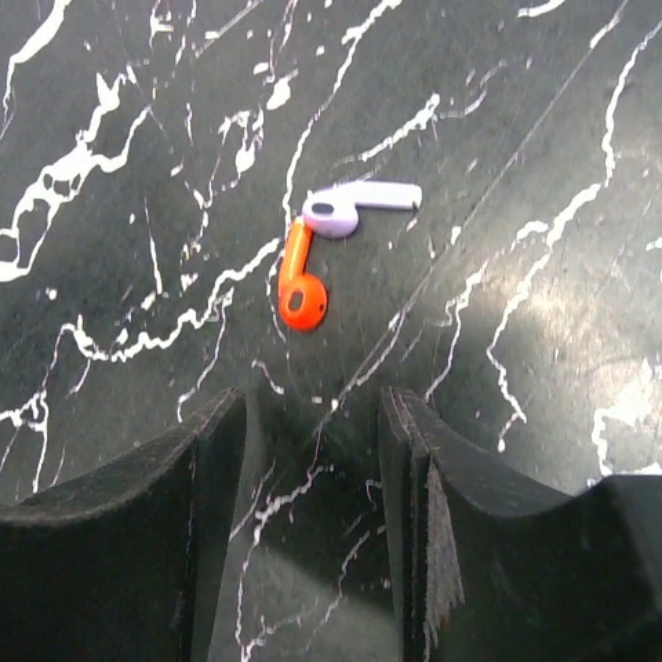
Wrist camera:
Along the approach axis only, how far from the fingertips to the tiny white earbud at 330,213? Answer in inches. 1.4
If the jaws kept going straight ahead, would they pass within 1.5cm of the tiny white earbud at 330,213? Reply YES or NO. NO
